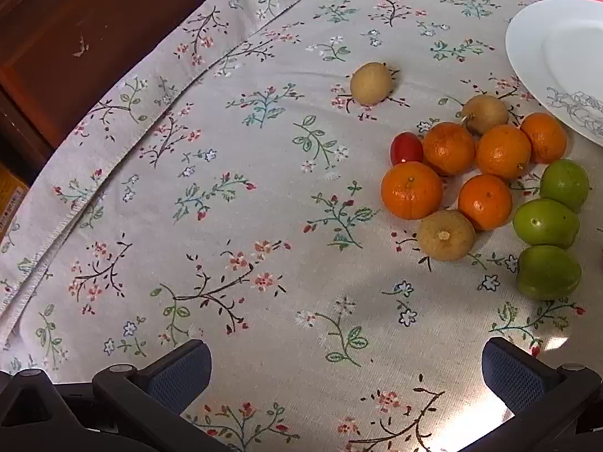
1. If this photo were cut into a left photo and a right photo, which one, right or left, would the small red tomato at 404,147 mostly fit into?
right
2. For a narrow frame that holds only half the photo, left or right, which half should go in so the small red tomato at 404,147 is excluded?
left
